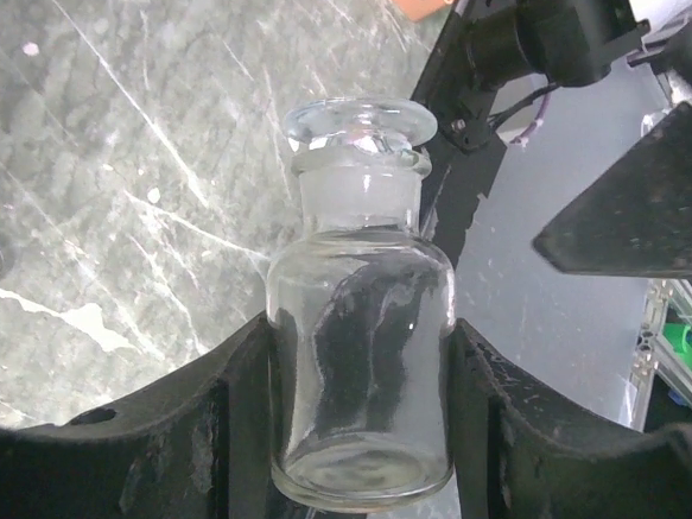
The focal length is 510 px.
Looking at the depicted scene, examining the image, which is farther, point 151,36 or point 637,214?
point 151,36

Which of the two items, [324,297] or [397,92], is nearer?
[324,297]

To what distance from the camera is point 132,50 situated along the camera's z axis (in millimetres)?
312

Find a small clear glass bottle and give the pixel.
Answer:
[359, 272]

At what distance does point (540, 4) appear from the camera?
1.260ft

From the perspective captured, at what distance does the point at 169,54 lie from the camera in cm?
32.5

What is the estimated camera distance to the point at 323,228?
0.388ft

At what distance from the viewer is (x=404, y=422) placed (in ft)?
0.348

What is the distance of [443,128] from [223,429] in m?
0.411

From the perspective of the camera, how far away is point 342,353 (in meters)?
0.106

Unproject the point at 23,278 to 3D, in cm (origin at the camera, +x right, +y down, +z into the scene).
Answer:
(-16.6, 1.0, 27.8)

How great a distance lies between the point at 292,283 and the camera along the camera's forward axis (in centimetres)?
11.2

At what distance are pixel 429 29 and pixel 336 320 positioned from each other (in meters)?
0.421

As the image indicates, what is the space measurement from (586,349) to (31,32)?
60.9cm

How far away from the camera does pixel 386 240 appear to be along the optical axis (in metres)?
0.113

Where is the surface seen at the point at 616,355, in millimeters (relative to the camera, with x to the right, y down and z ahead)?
(363, 129, 655)

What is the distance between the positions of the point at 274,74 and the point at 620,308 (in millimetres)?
552

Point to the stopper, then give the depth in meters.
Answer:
[360, 124], 0.115 meters

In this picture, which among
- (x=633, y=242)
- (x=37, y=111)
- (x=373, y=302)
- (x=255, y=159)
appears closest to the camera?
(x=373, y=302)
